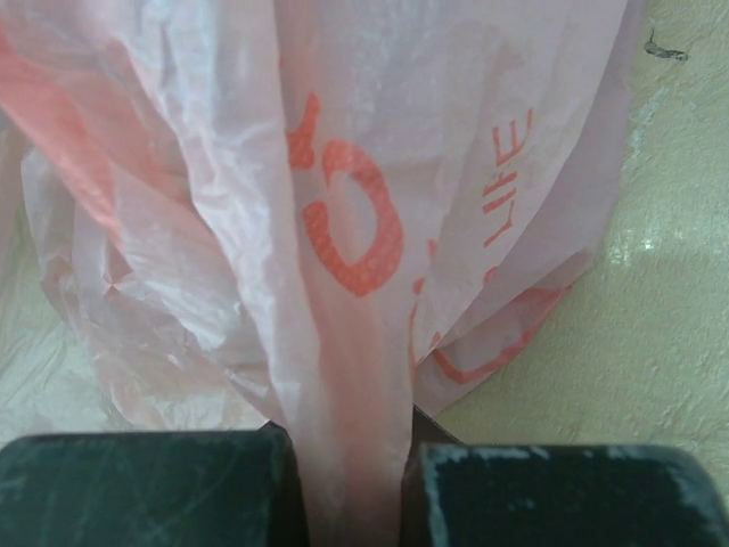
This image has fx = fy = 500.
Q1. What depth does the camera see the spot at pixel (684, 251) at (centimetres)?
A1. The camera is 14.6 cm from the spot at pixel (684, 251).

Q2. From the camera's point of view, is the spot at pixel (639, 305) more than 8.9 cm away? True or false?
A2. true

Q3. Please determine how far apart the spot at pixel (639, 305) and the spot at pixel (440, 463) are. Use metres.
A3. approx 0.144 m

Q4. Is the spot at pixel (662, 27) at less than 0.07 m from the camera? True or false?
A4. false

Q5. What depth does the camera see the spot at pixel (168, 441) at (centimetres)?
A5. Its depth is about 3.3 cm.

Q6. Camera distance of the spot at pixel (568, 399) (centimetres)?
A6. It's about 16.1 cm away.

